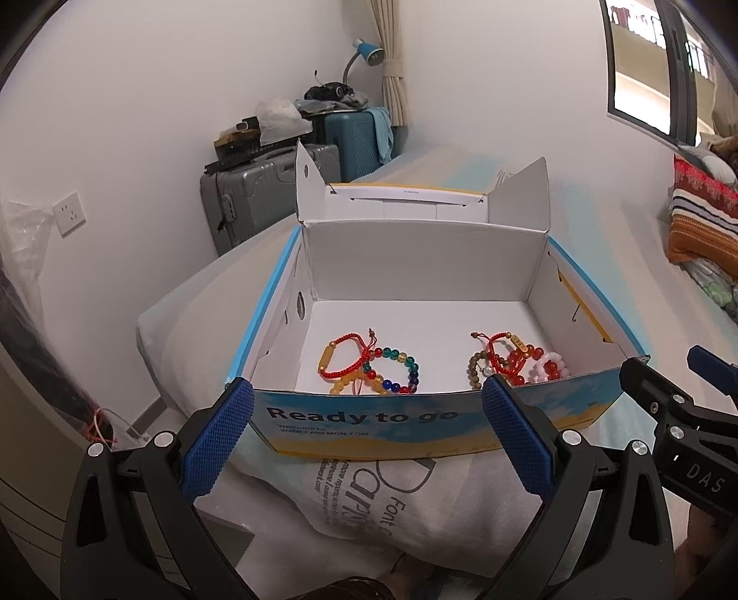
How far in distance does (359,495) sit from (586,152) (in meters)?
1.423

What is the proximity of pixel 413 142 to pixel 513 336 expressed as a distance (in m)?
1.262

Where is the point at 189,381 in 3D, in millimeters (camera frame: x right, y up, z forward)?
(-238, -104, 317)

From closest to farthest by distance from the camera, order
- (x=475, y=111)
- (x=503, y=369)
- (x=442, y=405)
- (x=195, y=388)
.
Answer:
(x=442, y=405), (x=503, y=369), (x=195, y=388), (x=475, y=111)

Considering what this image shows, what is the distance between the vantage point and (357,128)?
0.930 m

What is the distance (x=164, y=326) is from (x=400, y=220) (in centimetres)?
41.3

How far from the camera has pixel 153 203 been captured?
633 millimetres

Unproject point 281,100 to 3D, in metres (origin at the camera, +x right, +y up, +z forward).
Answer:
(-0.279, 0.660, 0.725)

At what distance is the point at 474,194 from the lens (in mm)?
547

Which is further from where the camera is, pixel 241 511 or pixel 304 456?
pixel 241 511

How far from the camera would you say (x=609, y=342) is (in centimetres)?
20.8

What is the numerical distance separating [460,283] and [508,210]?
0.202m

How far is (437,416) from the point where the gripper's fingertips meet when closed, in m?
0.072

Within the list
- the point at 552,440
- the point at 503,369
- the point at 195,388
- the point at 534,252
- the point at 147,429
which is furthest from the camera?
the point at 147,429

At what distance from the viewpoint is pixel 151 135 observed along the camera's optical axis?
53.7 centimetres

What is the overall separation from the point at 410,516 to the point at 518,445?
196 mm

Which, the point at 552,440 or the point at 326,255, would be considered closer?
the point at 552,440

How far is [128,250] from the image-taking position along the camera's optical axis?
1.986ft

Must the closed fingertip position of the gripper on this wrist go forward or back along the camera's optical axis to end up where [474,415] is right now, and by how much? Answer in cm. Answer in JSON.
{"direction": "forward", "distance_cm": 4.1}

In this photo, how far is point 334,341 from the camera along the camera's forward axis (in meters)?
0.332

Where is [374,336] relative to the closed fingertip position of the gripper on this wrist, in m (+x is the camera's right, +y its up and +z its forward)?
(0.010, -0.006, 0.214)

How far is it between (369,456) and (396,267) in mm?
233

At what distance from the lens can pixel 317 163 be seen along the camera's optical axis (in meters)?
0.842

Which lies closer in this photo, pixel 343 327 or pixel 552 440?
pixel 552 440

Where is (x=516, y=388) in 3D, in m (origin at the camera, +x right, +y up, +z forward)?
(0.093, -0.053, 0.154)

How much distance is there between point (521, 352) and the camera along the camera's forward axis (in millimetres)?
301

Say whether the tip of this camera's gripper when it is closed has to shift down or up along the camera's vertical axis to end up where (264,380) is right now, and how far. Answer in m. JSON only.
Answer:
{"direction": "down", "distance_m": 0.026}
